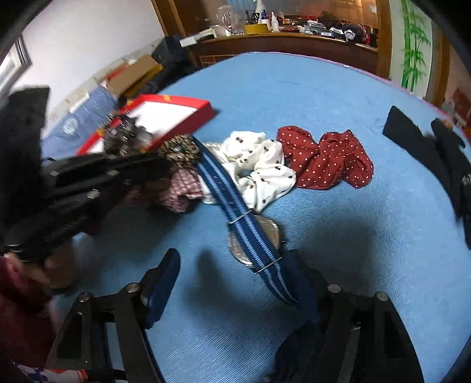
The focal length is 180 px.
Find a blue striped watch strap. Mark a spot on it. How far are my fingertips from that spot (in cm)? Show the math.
Where the fingertips would meet: pixel (234, 253), depth ≈ 12.9 cm
Blue striped watch strap: pixel (257, 246), depth ≈ 12.6 cm
Ahead = object depth - fingertip depth = 12.6 - 12.9 = -0.3 cm
Right of the fingertips ≈ 1.7 cm
Down from the fingertips ≈ -0.6 cm
Total distance = √(ahead² + right² + down²) = √((-0.3)² + 1.7² + (-0.6)²) = 1.8 cm
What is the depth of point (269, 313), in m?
0.110
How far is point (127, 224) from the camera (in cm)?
18.4
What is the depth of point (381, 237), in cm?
11.6
